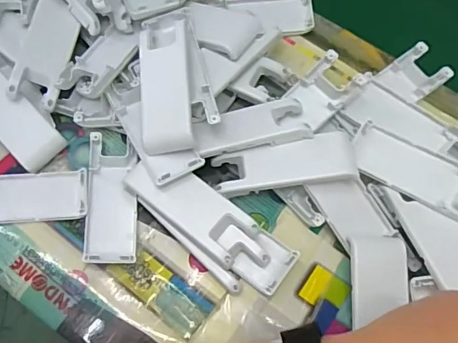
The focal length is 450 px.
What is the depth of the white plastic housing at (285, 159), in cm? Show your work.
Endpoints: (215, 186), (356, 164)
True size ≈ 10.5 cm
Apparent size = √((356 − 215)² + (186 − 164)²) = 143 px
Depth = focal length × true size / apparent size = 450 × 10.5 / 143 = 33.0 cm
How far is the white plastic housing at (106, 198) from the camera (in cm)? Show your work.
Endpoints: (99, 132), (91, 263)
True size ≈ 10.2 cm
Apparent size = √((99 − 91)² + (263 − 132)²) = 131 px
Depth = focal length × true size / apparent size = 450 × 10.2 / 131 = 35.0 cm
